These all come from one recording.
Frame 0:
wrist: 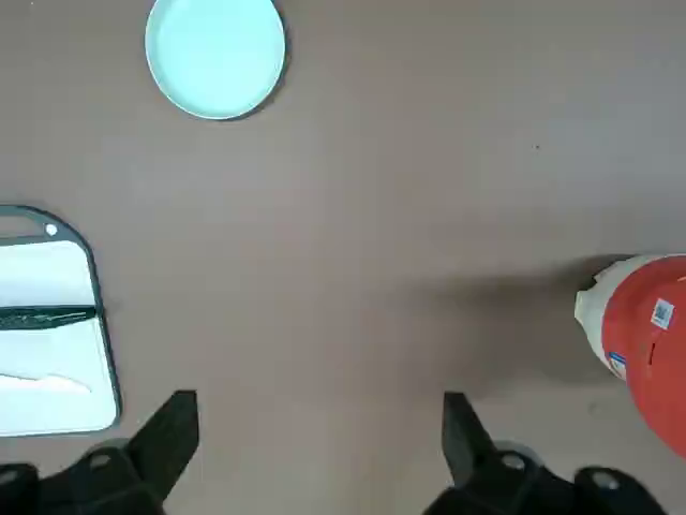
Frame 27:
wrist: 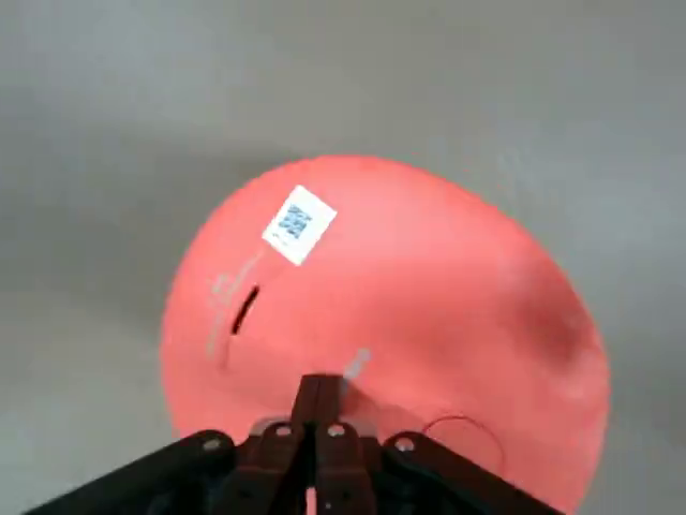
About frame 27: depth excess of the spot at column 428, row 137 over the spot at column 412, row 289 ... 0.18m
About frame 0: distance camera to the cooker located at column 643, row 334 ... 0.44m
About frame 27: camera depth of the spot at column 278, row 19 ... 0.31m
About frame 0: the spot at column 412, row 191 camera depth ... 0.58m
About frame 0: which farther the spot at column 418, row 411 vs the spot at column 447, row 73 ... the spot at column 418, row 411
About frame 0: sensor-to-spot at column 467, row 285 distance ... 0.60m
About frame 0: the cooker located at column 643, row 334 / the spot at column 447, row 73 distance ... 0.39m
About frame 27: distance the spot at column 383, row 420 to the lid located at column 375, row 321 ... 0.04m
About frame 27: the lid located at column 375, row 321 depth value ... 0.16m
